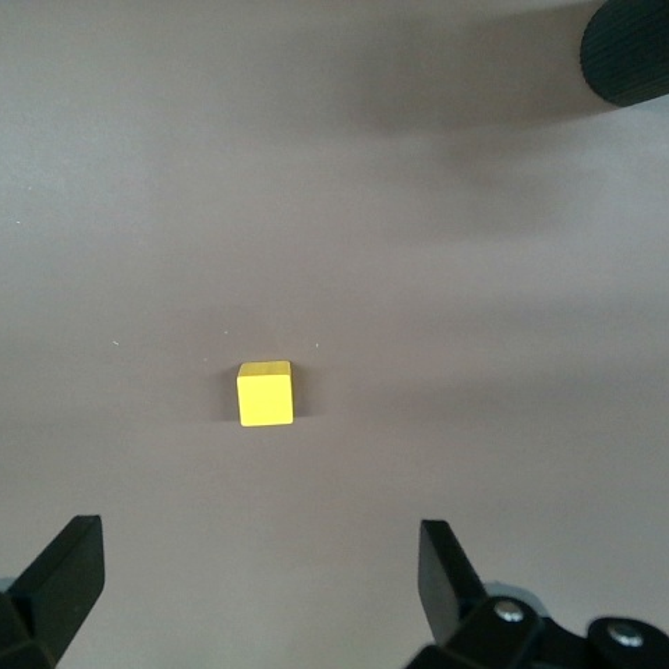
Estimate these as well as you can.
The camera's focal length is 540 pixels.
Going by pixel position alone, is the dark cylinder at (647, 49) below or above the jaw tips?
above
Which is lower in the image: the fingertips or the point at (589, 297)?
the fingertips
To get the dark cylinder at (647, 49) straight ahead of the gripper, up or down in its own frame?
up
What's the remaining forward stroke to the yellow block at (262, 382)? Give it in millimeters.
332
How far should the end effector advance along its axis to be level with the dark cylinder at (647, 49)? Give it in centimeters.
25.9
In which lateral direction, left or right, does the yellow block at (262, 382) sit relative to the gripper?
left
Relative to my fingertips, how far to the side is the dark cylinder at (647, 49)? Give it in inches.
10.6 to the right
